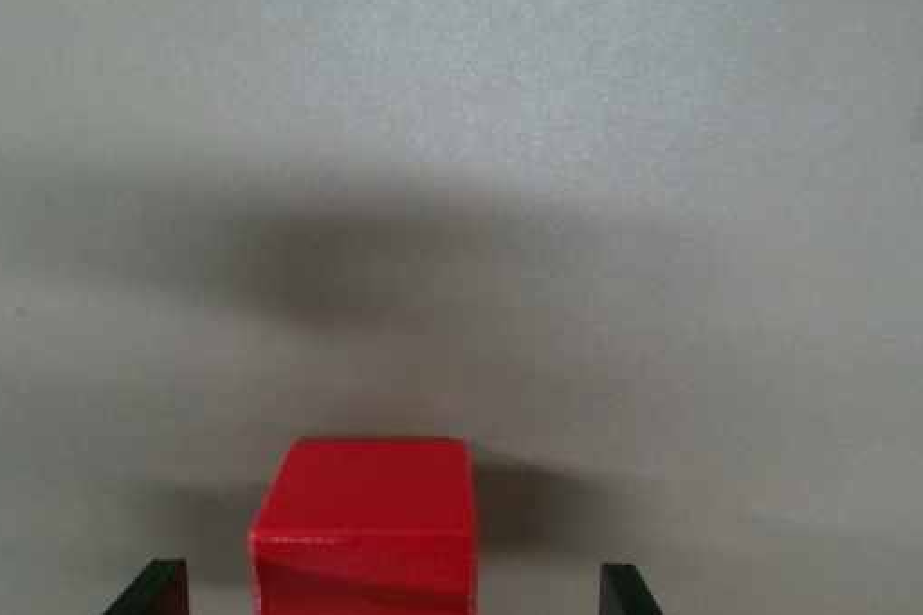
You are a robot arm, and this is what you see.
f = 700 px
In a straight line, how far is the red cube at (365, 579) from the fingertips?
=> About 1.9 centimetres.
